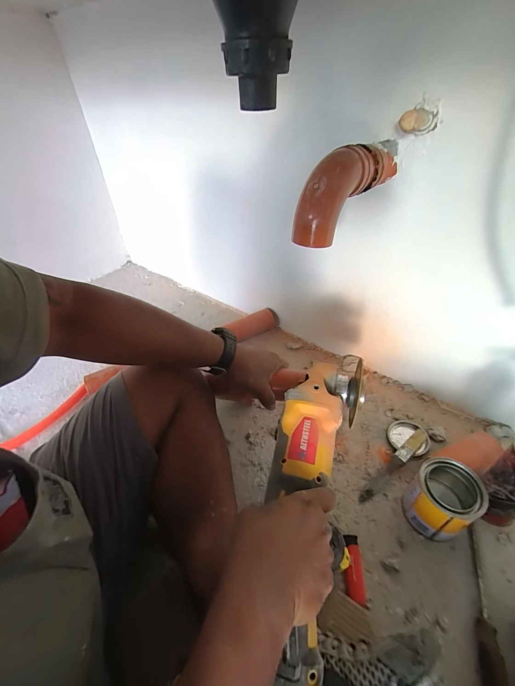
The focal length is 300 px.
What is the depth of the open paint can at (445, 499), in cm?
45.1
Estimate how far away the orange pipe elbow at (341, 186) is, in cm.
40.1
